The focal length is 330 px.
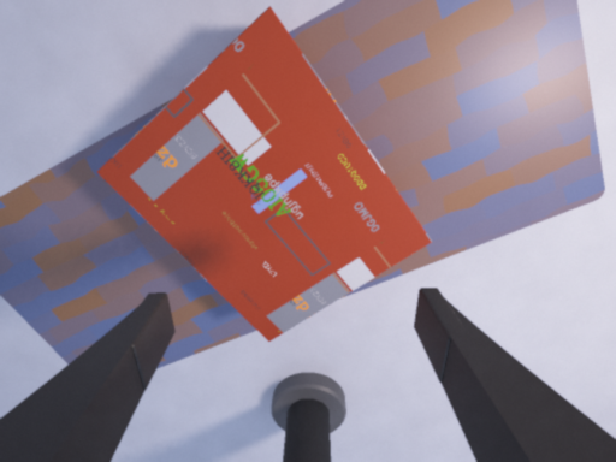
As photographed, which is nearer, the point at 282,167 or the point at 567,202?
the point at 282,167

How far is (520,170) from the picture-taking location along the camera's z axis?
294 millimetres

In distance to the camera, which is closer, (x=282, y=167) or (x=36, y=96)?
(x=282, y=167)

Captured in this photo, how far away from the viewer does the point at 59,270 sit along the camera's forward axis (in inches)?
13.69

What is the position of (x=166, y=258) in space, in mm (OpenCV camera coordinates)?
(-144, 28, 339)

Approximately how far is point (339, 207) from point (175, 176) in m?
0.119

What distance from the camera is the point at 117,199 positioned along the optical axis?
315 mm

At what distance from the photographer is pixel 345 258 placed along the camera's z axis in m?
0.256

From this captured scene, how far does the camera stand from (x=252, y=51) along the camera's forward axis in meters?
0.203

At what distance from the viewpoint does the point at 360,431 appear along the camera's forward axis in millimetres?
431

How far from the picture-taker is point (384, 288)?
346 millimetres

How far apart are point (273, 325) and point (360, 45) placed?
0.238 meters

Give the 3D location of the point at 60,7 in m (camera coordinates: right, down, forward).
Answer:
(-0.190, -0.172, 0.256)

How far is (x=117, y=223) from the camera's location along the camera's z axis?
0.325 metres

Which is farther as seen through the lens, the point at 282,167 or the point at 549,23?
the point at 549,23

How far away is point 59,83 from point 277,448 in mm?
480

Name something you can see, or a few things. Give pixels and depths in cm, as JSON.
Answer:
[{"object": "box", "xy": [266, 184], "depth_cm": 23.5}]

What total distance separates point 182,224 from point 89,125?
136 mm
